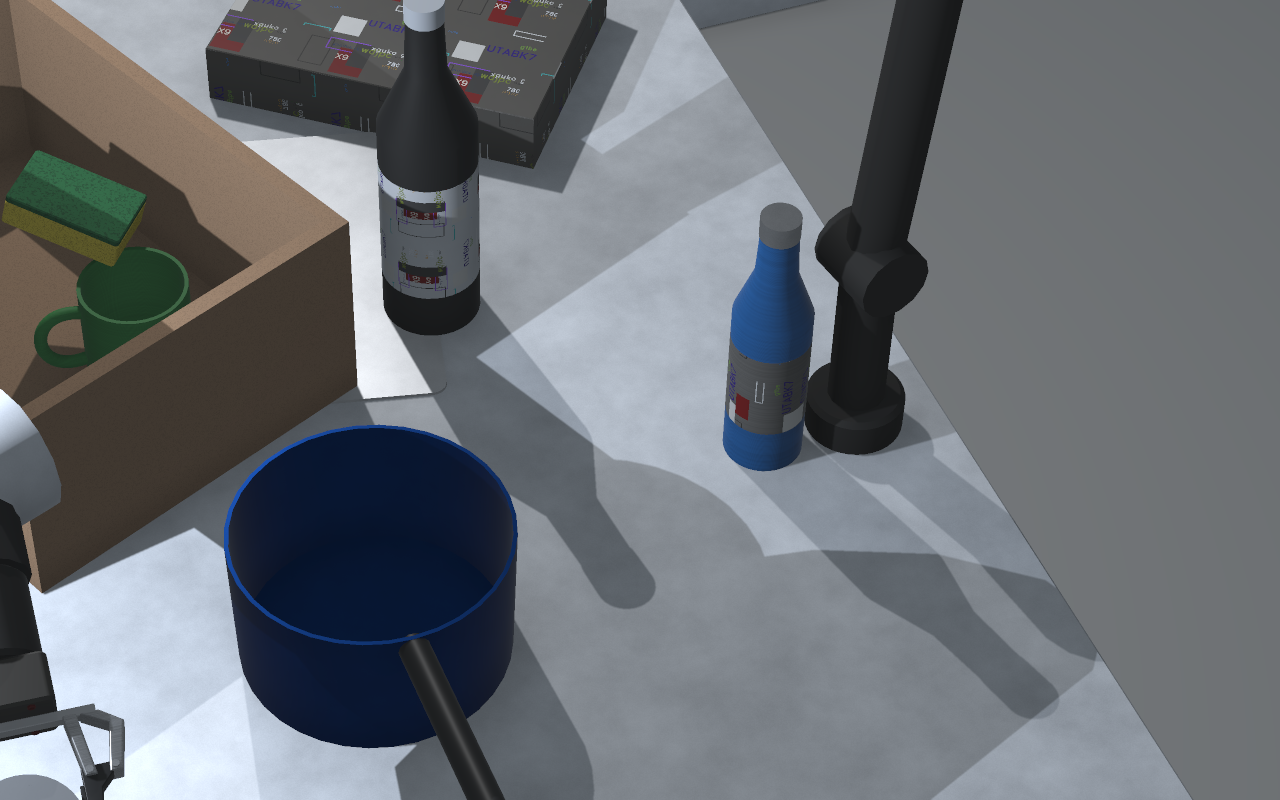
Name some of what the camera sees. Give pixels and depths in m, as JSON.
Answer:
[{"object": "bottle", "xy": [428, 185], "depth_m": 2.276}]

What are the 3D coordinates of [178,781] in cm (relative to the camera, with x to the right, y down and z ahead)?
(-31.3, 25.9, 208.9)

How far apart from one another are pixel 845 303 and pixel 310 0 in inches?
24.21

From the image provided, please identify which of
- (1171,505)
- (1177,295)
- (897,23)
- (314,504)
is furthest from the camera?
(1177,295)

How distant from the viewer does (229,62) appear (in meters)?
2.543

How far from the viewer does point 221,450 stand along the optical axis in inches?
89.12

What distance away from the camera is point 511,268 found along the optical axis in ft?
8.028

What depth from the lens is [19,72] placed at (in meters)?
2.466

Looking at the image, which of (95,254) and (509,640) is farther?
(95,254)

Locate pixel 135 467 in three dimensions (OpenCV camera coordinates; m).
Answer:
(-0.360, 0.048, 2.197)

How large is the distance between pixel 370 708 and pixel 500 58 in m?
0.677

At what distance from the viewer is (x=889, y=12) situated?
13.182 feet

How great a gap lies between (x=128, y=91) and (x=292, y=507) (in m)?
0.376

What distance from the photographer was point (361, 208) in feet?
8.158

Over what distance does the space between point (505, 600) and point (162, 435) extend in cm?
29.3

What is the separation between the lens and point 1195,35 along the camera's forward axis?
13.135 feet

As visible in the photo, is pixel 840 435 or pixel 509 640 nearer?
pixel 509 640

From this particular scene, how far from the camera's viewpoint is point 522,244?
8.092ft
